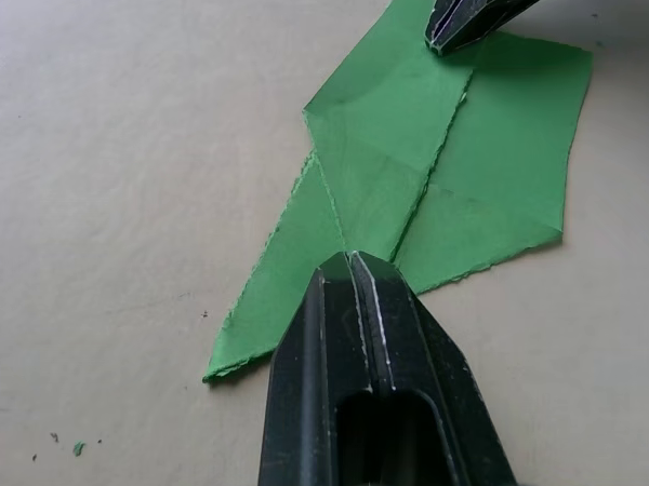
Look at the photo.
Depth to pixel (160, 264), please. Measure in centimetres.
It's 10.3 centimetres away.

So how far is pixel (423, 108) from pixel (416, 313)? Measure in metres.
The distance is about 0.084 metres.

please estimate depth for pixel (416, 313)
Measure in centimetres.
Estimated at 7.0 centimetres.

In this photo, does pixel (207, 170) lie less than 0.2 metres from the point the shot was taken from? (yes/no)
yes

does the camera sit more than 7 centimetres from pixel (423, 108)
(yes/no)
yes

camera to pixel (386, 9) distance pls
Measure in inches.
About 6.1 inches.

